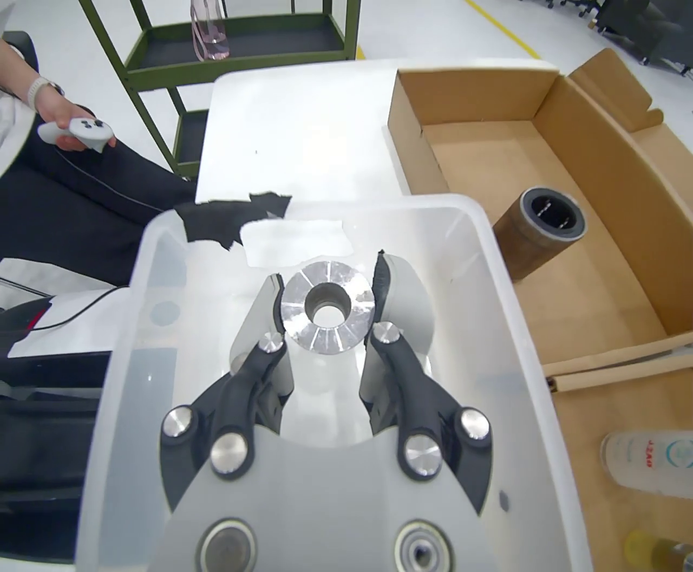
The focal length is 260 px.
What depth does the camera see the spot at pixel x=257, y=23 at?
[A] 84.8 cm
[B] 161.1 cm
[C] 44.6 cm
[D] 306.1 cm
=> A
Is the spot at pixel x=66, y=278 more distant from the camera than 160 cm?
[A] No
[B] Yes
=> A
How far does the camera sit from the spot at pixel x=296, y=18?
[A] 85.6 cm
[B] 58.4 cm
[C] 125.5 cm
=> A
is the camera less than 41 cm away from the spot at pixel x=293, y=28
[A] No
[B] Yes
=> A
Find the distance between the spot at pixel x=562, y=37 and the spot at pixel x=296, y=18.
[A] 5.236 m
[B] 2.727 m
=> B
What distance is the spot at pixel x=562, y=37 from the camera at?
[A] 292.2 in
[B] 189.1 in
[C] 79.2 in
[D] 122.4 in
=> C
